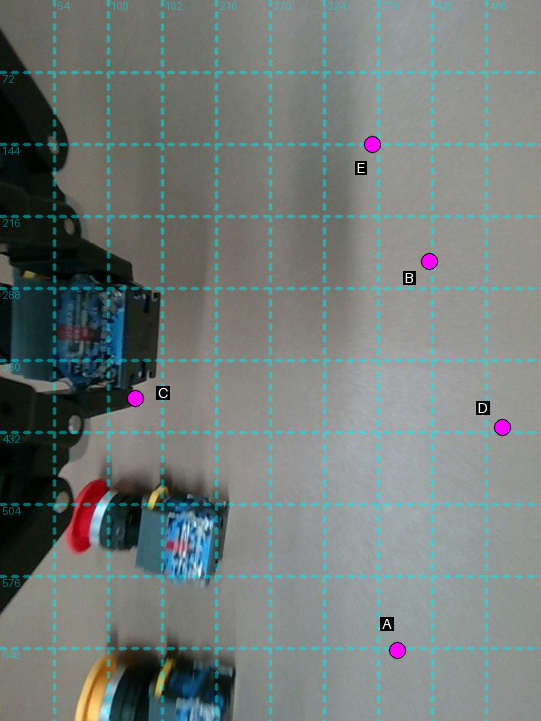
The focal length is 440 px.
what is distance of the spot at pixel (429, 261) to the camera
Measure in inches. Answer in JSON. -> {"answer_in": 8.2}
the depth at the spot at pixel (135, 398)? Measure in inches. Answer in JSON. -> {"answer_in": 9.6}
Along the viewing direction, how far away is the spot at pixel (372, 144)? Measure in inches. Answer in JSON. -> {"answer_in": 8.4}
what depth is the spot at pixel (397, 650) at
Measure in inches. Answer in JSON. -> {"answer_in": 8.5}
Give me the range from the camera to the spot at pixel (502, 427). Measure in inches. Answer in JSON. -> {"answer_in": 8.0}
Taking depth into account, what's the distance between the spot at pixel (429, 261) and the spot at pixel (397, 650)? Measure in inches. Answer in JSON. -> {"answer_in": 7.6}
